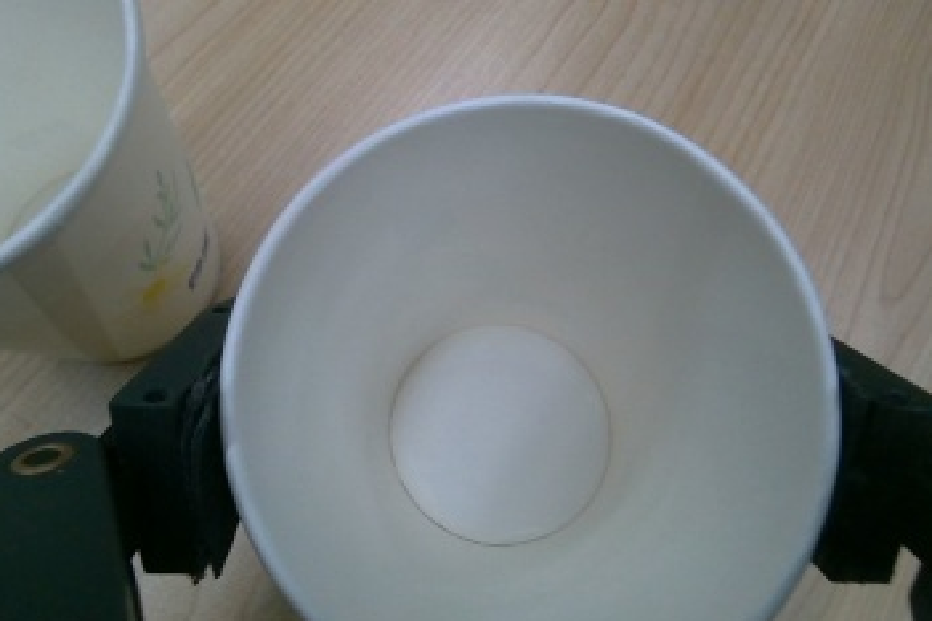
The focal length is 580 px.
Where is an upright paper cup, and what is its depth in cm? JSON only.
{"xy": [532, 386], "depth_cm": 12.8}
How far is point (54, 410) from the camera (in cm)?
13.9
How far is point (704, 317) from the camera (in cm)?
8.6
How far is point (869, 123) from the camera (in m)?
0.181
